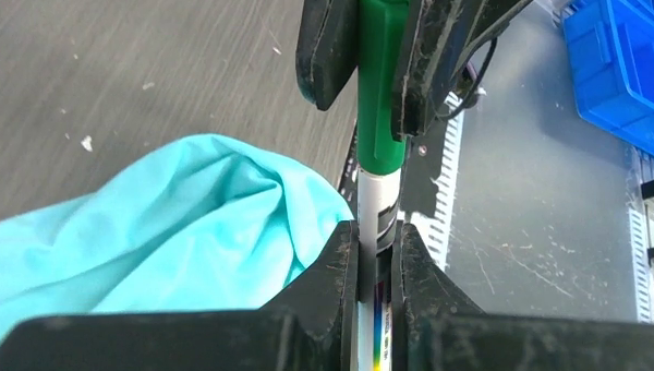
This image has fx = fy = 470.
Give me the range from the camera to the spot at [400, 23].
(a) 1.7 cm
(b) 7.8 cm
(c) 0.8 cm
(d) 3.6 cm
b
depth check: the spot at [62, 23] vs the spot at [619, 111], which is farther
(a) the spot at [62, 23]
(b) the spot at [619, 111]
b
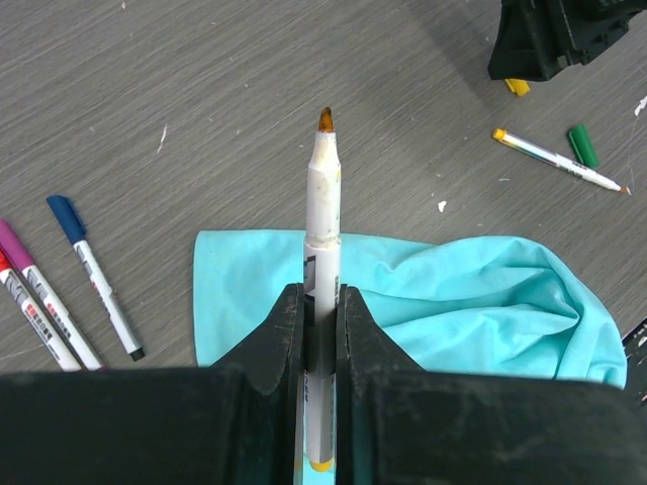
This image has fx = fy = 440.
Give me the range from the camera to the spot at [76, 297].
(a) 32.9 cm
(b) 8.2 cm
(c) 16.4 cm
a
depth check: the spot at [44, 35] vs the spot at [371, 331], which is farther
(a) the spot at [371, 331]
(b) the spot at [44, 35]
b
